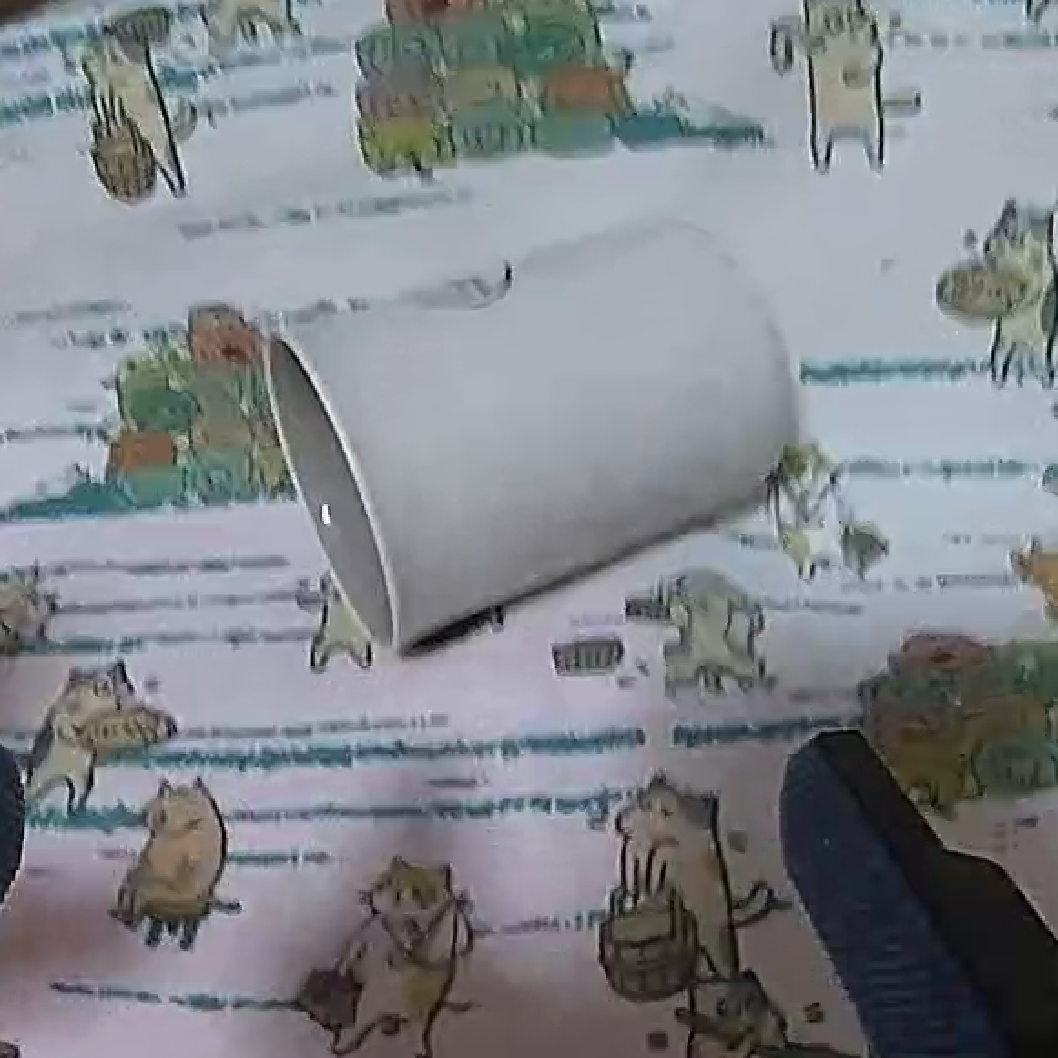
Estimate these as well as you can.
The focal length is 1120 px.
Hey, how wide's the white cup at (499, 430)? I need it in m. Tell me briefly.
=> Looks like 0.074 m.
how long is the white cup at (499, 430) actually, not in the image
I need it in m. Answer in a sentence.
=> It's about 0.133 m long.
Need depth of the white cup at (499, 430) from the camera. I need it in m. Answer in a sentence.
=> I'd estimate 0.236 m.
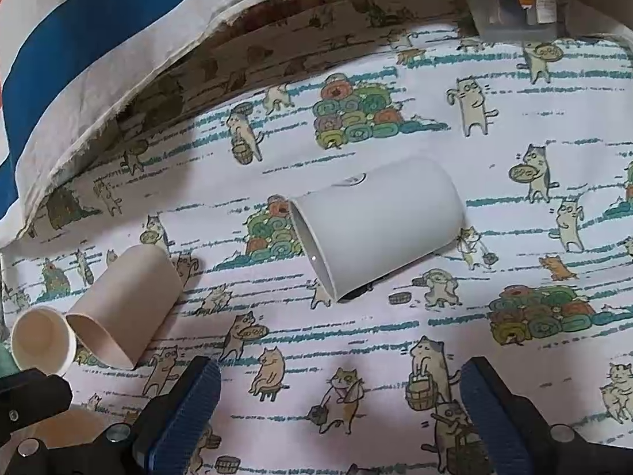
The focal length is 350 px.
Need depth of the white cup at (361, 228) from the camera. I need it in m. Answer in a sentence.
=> I'd estimate 0.226 m.
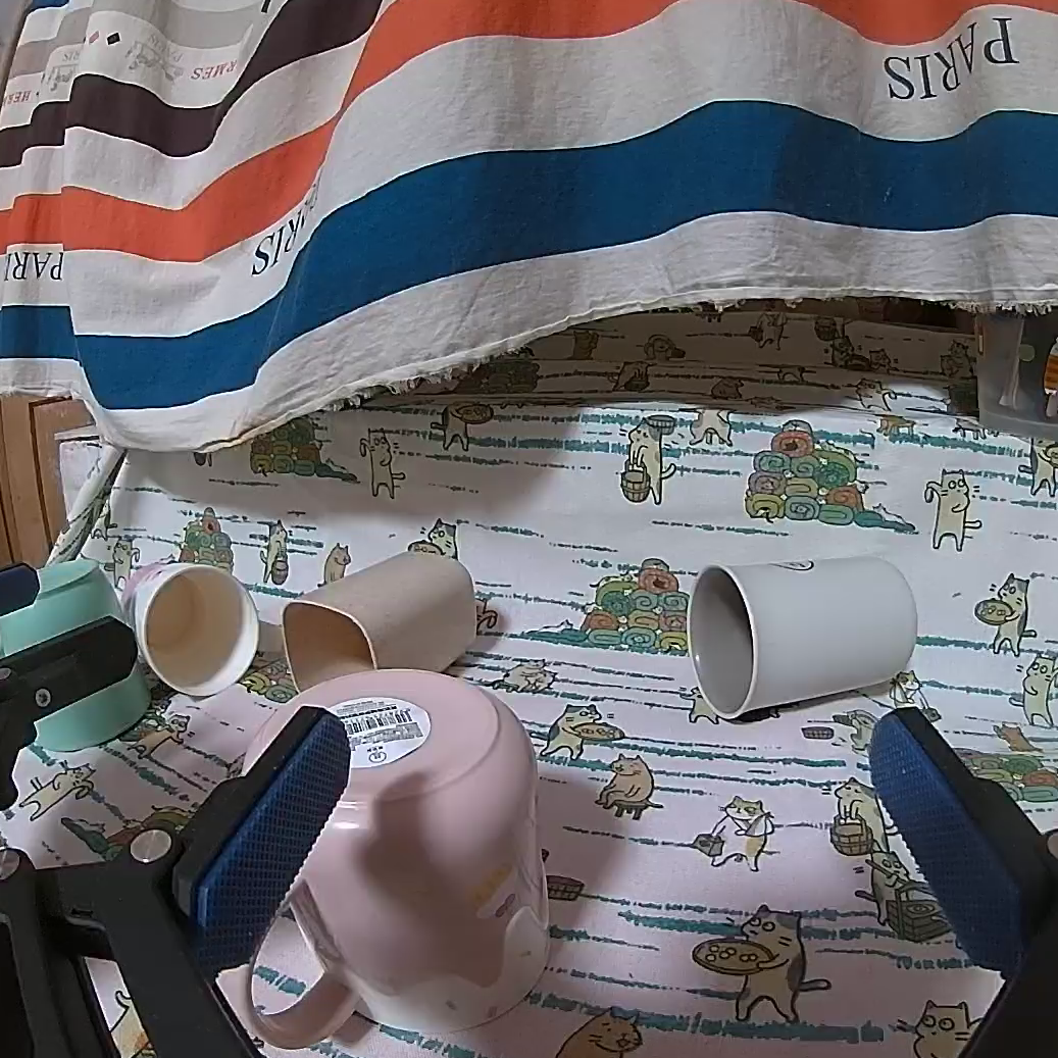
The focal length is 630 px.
Need depth of the white cup at (773, 635) from the camera. I need it in m. Answer in a sentence.
=> I'd estimate 0.289 m.
